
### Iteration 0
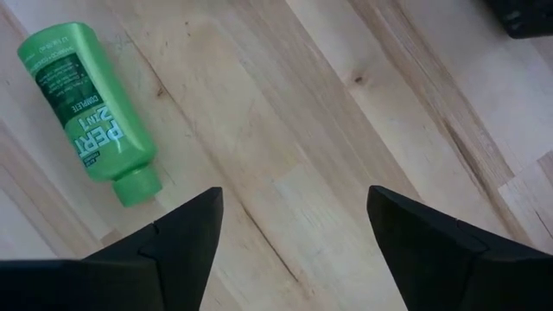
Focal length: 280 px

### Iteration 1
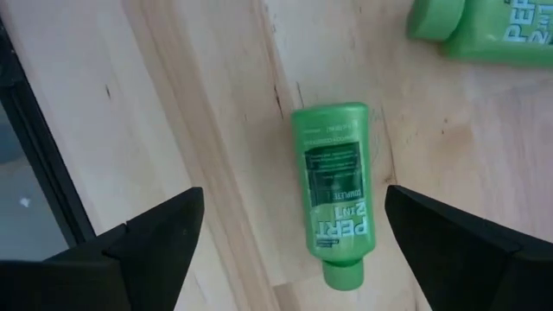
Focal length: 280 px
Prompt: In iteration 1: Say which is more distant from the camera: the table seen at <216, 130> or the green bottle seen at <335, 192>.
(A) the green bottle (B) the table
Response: B


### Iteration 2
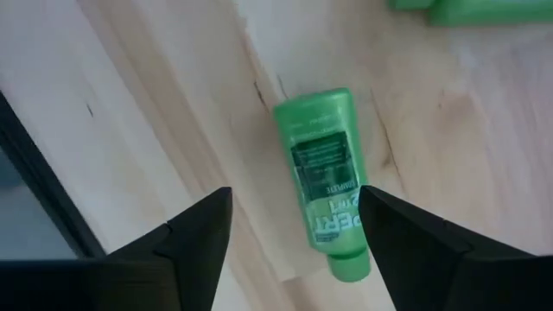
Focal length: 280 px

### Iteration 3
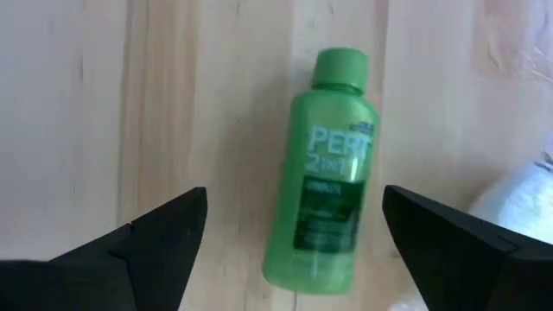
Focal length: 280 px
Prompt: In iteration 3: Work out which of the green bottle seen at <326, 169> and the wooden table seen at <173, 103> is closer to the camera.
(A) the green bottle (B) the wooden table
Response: A

